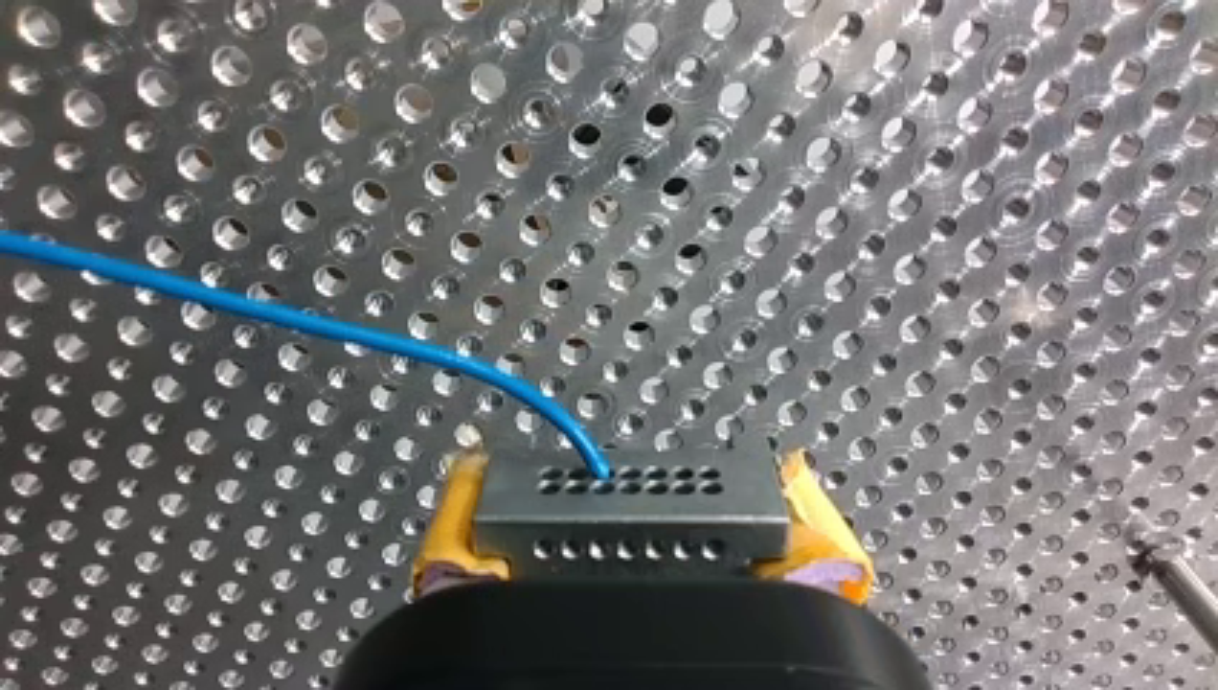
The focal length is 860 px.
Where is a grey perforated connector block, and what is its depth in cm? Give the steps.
Pixel: (682, 518)
Edges: (478, 513), (785, 513)
Size in pixels = 785 - 478 = 307 px
Physical size: about 4.0 cm
Depth = focal length * physical size / size in pixels = 860 * 4.0 / 307 = 11.2 cm
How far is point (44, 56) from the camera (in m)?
0.21
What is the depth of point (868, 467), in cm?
28.6
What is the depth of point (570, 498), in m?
0.12
